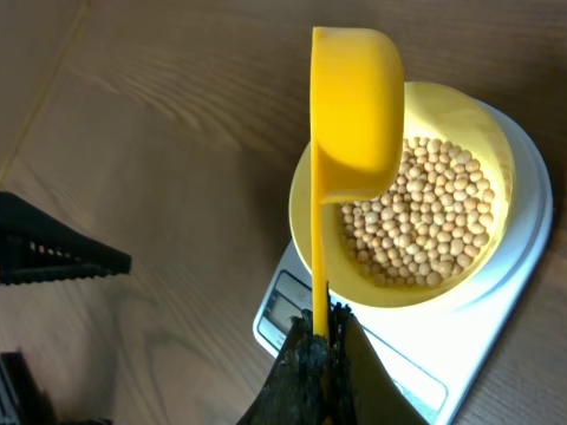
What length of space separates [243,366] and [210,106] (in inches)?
10.94

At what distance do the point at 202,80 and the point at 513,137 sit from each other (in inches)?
14.20

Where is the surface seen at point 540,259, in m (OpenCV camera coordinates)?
(0.150, 0.027, 0.211)

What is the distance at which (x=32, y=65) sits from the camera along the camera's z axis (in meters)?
0.744

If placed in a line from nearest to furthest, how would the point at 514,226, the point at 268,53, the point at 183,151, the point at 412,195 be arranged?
1. the point at 514,226
2. the point at 412,195
3. the point at 268,53
4. the point at 183,151

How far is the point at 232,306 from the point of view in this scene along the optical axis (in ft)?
1.128

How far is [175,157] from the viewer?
17.86 inches

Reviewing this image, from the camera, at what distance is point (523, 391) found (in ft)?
0.661

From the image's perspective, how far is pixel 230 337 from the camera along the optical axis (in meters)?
0.336

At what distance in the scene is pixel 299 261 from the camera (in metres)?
0.285

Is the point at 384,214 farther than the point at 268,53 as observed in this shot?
No

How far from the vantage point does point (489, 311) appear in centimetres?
20.2

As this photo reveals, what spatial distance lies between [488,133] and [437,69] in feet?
0.430

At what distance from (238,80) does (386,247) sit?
0.924 feet

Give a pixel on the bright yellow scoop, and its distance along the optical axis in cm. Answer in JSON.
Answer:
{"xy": [352, 100], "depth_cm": 11.5}

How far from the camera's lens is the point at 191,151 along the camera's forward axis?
43.9 centimetres

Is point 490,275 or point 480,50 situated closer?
point 490,275

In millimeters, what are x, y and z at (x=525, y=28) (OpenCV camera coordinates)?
(167, -127, 249)
